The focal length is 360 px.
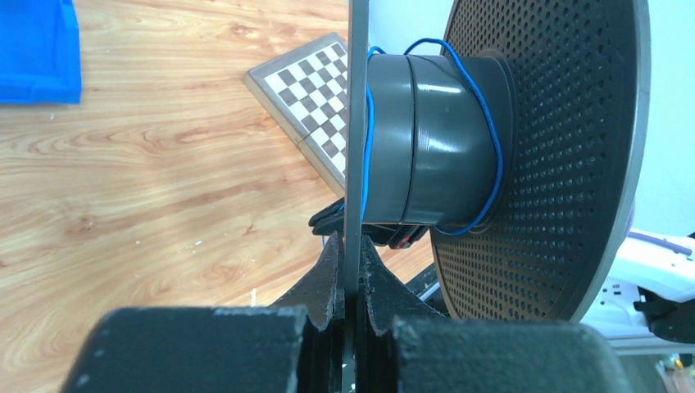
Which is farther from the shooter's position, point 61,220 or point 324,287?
point 61,220

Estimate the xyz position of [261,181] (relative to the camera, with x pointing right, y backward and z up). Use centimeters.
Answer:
(-14.5, -56.0, 2.9)

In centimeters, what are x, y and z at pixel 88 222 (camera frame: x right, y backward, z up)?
(-29.9, -39.5, -2.5)

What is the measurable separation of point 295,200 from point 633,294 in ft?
1.612

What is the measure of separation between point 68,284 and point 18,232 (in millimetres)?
71

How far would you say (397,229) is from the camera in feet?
1.102

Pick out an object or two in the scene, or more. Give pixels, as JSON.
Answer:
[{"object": "grey hub", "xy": [434, 139]}, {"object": "blue cable", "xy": [492, 131]}]

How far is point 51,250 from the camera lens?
0.367m

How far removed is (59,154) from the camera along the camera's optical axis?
1.312 ft

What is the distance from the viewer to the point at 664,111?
2.024ft

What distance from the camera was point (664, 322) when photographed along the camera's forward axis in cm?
42.8

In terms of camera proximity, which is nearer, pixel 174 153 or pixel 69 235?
pixel 69 235

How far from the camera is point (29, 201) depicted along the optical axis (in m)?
0.369

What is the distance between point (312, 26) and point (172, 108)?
1.336 ft

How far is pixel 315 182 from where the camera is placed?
0.628 metres

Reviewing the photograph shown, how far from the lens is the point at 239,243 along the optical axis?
501 millimetres

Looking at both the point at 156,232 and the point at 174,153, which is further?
the point at 174,153

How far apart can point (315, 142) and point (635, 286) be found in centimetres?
51.2
